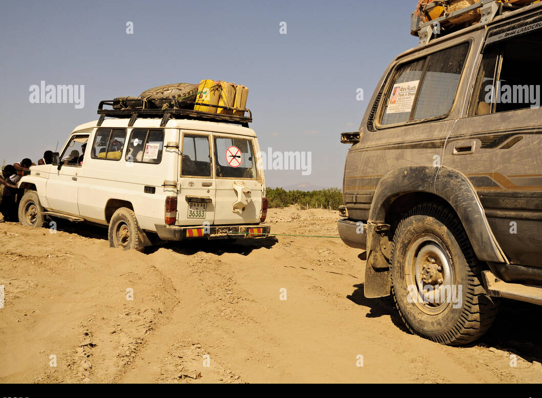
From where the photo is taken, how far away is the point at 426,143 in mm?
3955

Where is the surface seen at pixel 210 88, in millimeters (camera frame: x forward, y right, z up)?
(8442, -1071, 1947)

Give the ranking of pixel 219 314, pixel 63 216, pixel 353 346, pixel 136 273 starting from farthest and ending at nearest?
pixel 63 216
pixel 136 273
pixel 219 314
pixel 353 346

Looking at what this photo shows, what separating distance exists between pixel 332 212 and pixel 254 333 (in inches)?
438

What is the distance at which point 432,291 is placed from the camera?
12.8 feet

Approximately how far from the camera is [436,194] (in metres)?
3.70

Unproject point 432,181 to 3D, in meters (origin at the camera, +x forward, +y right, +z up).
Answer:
(3.76, 1.29, 0.14)

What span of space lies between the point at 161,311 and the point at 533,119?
388 cm

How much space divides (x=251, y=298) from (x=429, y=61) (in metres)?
3.14

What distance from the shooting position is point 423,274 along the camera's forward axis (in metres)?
4.01

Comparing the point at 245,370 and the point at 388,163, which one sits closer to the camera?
the point at 245,370

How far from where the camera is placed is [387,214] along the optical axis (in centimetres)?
447

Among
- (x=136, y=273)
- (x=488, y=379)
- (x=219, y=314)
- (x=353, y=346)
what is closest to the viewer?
(x=488, y=379)

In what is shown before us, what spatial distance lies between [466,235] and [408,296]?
0.81 metres

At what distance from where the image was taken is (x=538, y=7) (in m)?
3.30

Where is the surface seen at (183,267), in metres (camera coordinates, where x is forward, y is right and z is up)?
(6.83, -1.23, -0.96)

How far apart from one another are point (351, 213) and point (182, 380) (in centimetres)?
244

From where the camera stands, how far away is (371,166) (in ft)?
15.2

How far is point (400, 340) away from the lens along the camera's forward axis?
400 cm

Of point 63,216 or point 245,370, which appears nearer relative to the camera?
point 245,370

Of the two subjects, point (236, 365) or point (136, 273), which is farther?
point (136, 273)

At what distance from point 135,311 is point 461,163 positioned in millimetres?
3468

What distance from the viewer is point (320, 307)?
16.7 feet
